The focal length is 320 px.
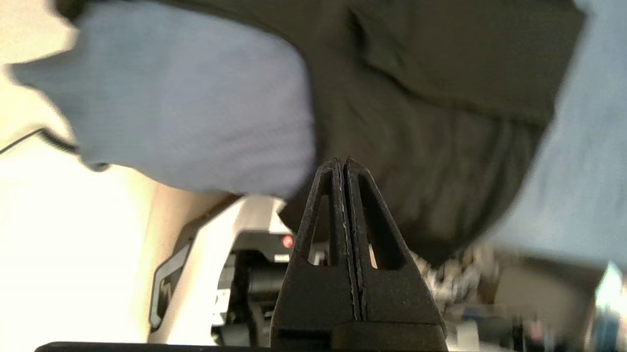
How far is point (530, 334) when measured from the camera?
0.566 meters

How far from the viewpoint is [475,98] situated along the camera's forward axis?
516 mm

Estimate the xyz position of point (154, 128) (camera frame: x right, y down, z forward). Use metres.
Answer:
(-0.183, -0.060, 0.369)

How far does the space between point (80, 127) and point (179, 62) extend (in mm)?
149

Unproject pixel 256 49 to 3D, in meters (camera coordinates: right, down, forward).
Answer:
(-0.064, -0.153, 0.371)

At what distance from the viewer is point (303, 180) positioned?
46.9cm

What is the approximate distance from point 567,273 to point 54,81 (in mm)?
1668

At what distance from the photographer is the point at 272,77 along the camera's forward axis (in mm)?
387

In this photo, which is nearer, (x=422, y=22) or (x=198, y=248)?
(x=422, y=22)

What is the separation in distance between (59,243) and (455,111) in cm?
101.4

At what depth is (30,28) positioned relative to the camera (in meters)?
0.759

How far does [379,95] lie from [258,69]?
0.582 feet

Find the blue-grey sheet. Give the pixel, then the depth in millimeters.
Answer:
[196,98], 365 millimeters

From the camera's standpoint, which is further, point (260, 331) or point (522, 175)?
point (260, 331)

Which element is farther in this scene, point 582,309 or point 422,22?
point 582,309

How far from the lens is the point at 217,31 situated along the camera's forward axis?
13.82 inches

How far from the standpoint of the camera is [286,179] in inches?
18.30

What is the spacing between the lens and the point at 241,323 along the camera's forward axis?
93.1 cm
